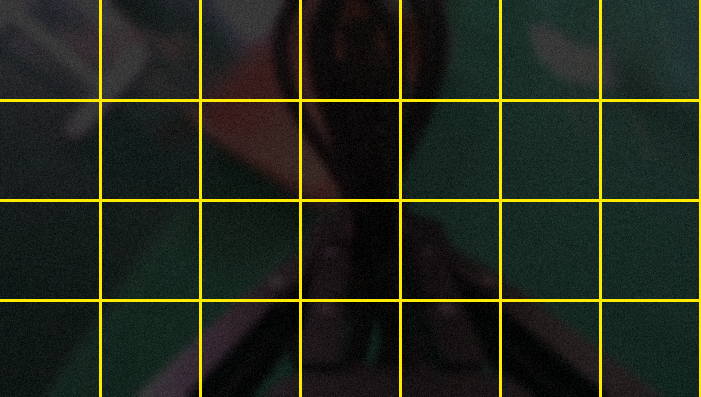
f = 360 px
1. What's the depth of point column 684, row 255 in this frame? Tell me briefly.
Close to 12.5 in.
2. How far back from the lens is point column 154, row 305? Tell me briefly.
Approximately 14.7 in.
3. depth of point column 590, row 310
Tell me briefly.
Looks like 12.3 in.
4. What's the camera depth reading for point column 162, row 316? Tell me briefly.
It's 14.5 in away.
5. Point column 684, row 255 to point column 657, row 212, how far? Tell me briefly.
My estimate is 1.7 in.
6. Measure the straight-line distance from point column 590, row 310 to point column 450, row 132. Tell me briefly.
~8.4 in
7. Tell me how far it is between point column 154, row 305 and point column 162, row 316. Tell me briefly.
Roughly 0.6 in in a straight line.
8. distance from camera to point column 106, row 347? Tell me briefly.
14.4 in, roughly.
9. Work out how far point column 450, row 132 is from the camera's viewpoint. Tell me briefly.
Looks like 15.2 in.
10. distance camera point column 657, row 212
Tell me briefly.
About 13.0 in from the camera.
